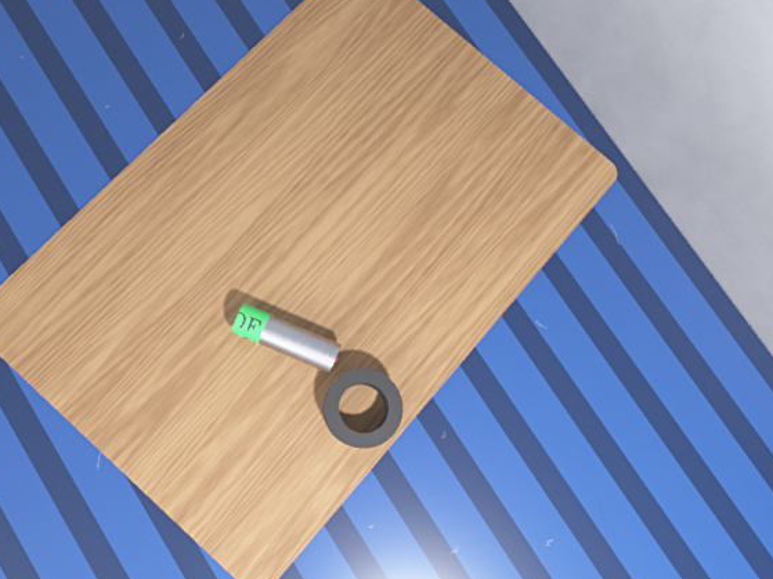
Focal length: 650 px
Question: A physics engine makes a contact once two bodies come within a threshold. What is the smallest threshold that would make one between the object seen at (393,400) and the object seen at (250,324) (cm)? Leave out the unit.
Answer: 0.6

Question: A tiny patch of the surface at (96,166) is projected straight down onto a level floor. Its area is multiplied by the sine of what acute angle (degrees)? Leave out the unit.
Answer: 90

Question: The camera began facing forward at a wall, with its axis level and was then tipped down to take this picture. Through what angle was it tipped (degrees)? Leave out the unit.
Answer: 75

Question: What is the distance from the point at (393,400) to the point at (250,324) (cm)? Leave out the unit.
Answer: 10.4

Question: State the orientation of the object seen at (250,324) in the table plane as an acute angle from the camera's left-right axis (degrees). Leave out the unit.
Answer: 22

